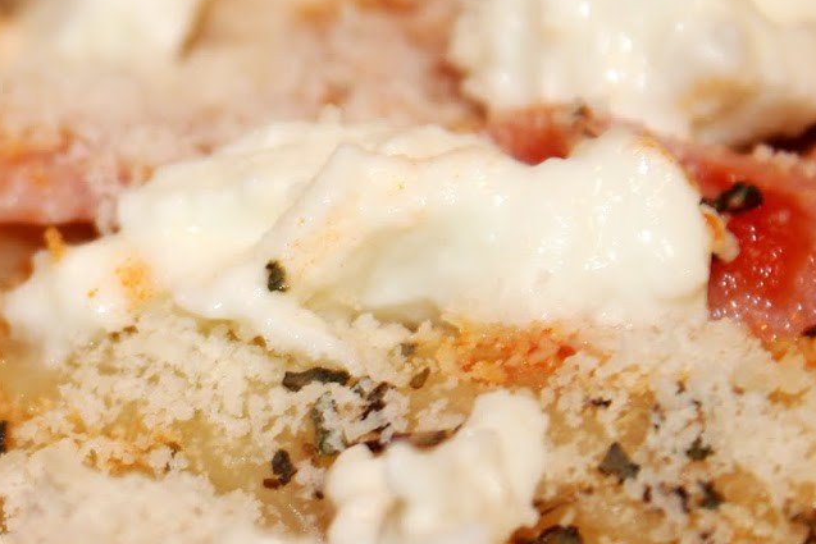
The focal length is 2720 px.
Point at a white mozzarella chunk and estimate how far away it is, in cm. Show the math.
Position in the image: (382, 242)
Edge pixels: (37, 266), (701, 216)
Size in pixels = √((701 − 37)² + (266 − 216)²) = 666 px
Physical size ≈ 2.7 cm
Distance = focal length × physical size / size in pixels = 2720 × 2.7 / 666 = 11.0 cm
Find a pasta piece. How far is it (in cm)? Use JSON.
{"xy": [629, 492], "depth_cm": 10.2}
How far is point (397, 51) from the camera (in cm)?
13.0
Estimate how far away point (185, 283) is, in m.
0.111
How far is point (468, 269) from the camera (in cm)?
10.9
